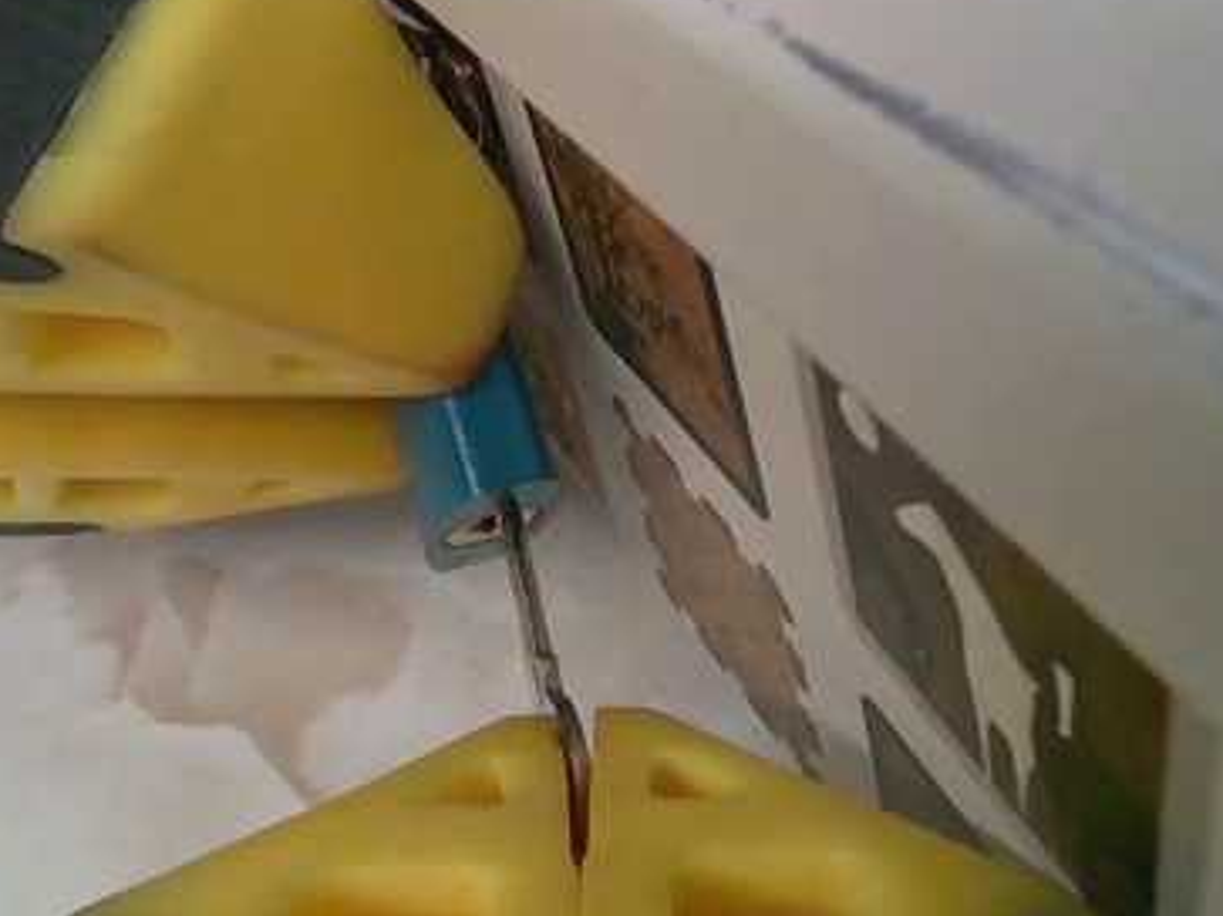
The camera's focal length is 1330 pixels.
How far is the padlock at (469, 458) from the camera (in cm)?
11.0
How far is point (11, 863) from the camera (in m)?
0.152
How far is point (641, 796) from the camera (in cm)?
7.7
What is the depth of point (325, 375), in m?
0.098
